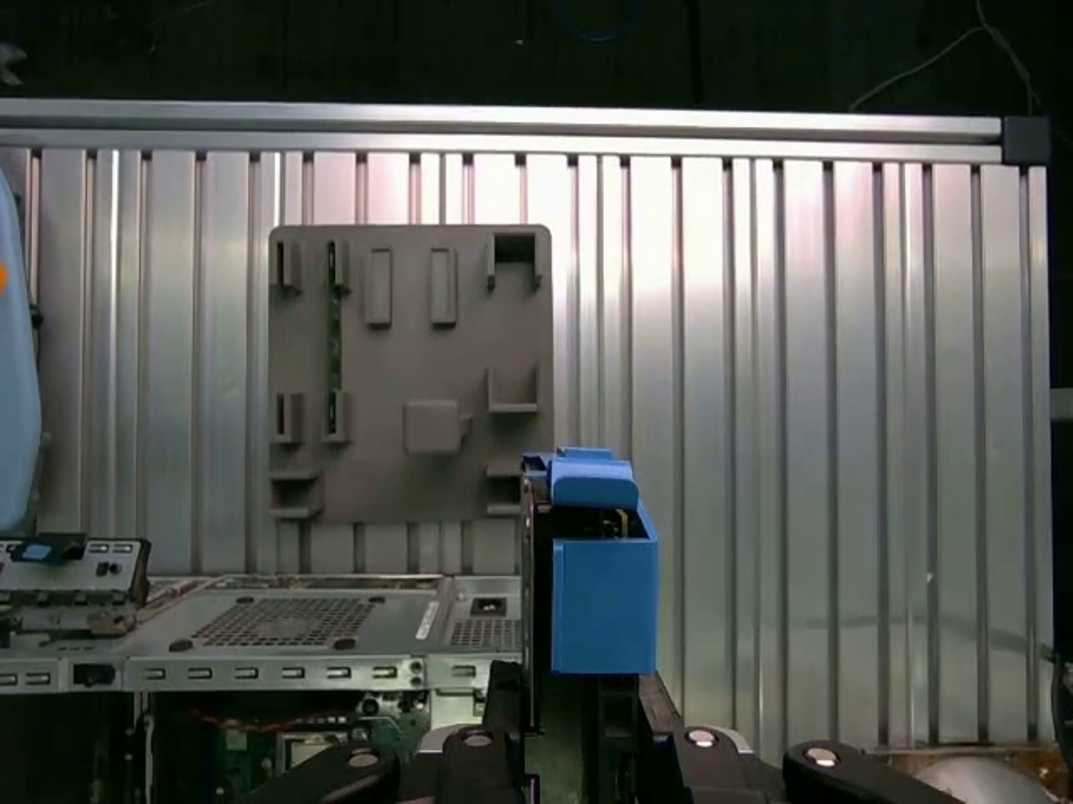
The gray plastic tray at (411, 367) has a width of 20.4 cm.
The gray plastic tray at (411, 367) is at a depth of 48.2 cm.
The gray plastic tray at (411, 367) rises 14.5 cm from the table.
